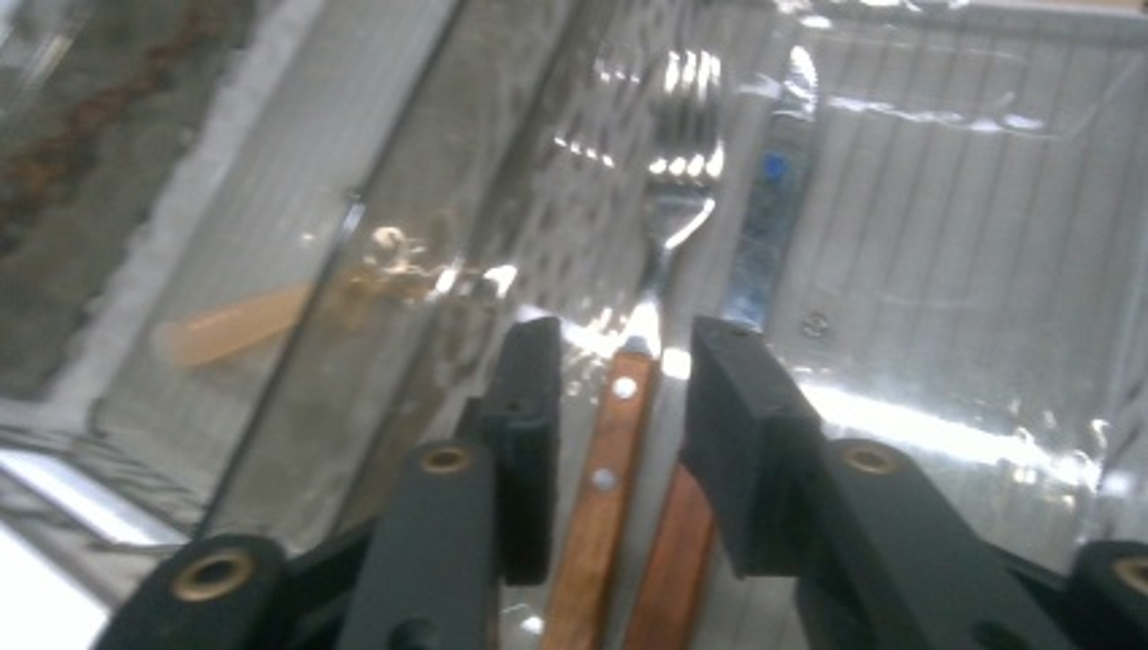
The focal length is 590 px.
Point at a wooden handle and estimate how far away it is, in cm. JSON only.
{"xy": [664, 616], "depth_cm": 15.5}
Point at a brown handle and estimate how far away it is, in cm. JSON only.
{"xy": [575, 613], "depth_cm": 16.0}
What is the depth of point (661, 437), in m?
0.181
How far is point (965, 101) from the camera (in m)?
0.190
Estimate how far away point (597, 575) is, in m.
0.161
